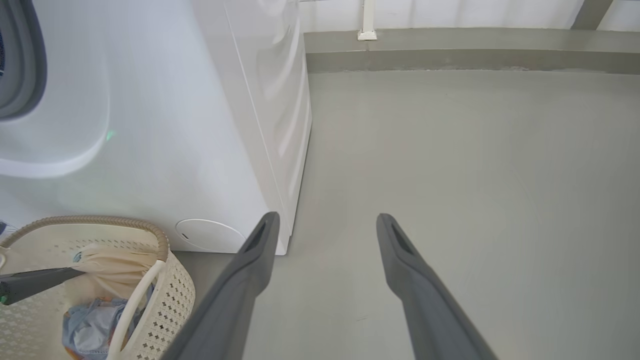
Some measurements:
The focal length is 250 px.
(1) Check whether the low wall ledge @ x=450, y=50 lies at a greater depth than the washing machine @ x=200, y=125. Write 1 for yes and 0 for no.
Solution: 1
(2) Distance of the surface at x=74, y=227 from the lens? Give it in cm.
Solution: 34.6
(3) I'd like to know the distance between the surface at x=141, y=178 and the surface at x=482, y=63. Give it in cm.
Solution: 95.8
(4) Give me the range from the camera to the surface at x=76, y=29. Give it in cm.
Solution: 17.2
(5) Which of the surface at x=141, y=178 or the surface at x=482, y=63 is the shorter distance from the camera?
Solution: surface at x=141, y=178
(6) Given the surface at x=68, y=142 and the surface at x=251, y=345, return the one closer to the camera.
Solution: surface at x=68, y=142
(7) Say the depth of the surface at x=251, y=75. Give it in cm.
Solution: 23.5
